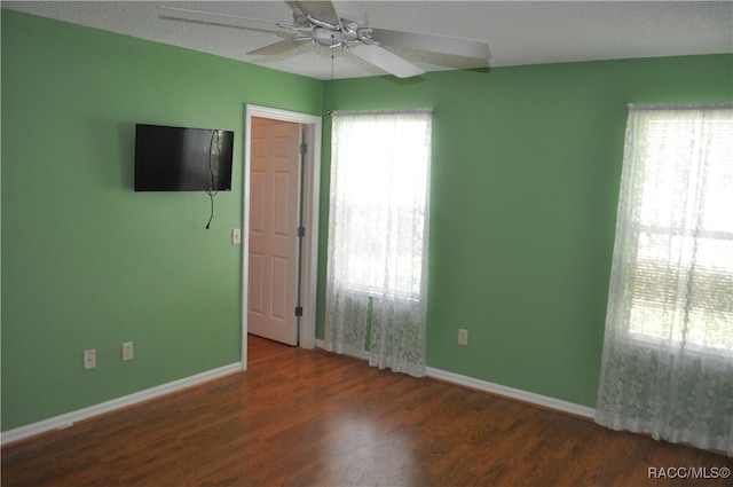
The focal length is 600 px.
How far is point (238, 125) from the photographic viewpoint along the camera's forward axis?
4.52 m

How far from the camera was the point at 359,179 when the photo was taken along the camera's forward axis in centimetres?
494

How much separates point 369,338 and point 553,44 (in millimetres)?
2760

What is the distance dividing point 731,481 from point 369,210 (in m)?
3.01

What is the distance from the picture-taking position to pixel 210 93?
4285 millimetres

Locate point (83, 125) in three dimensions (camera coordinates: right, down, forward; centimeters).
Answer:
(-169, -70, 356)

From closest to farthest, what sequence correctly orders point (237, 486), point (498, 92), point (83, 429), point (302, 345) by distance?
point (237, 486) → point (83, 429) → point (498, 92) → point (302, 345)

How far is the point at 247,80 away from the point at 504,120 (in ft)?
6.36

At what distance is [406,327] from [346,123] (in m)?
1.76

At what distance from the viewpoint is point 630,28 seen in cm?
304

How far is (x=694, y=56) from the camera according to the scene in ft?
11.6

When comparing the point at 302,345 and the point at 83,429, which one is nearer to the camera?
the point at 83,429

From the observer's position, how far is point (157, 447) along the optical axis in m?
3.43

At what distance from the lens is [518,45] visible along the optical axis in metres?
3.54

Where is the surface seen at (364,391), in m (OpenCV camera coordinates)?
(-0.01, 1.10, 4.43)

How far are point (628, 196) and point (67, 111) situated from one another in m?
3.42

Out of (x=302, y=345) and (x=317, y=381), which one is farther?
(x=302, y=345)

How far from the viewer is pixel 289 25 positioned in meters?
2.21

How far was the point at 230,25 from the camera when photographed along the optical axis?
3246 millimetres

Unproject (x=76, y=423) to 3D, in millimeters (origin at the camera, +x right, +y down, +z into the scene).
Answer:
(-1782, 1104, 3670)

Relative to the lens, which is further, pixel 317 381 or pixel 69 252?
pixel 317 381

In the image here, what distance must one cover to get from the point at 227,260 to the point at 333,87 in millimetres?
1776

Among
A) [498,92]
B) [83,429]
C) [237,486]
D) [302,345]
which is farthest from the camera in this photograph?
[302,345]
